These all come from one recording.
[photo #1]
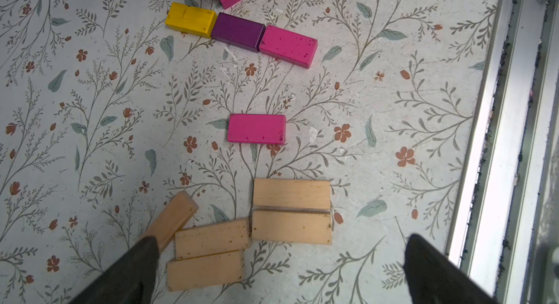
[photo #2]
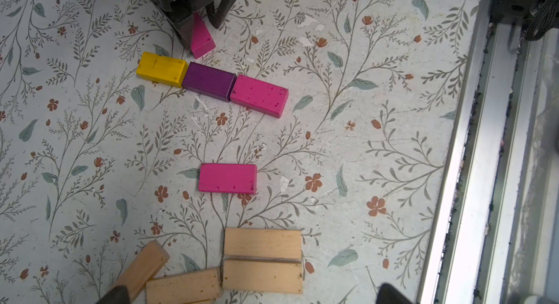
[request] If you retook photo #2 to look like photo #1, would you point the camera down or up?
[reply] down
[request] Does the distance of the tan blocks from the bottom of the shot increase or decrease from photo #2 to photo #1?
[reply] increase
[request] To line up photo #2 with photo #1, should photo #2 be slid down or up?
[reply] up
